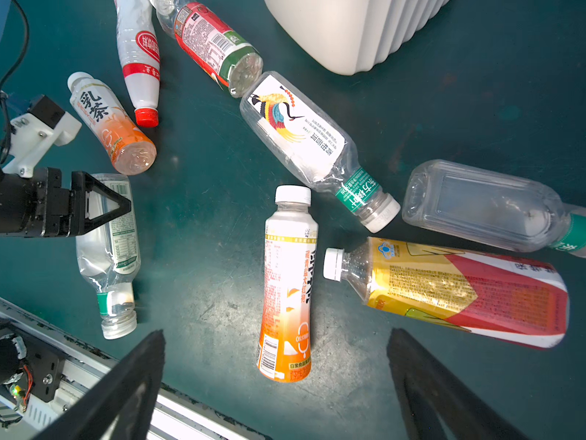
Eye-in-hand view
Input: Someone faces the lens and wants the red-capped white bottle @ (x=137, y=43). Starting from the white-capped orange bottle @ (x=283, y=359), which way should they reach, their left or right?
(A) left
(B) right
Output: B
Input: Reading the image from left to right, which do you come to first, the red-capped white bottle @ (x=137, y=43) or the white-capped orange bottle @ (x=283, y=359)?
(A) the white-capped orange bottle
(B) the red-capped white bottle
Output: B
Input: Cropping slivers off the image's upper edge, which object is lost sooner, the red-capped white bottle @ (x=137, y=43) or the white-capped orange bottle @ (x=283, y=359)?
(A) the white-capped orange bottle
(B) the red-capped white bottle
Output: B
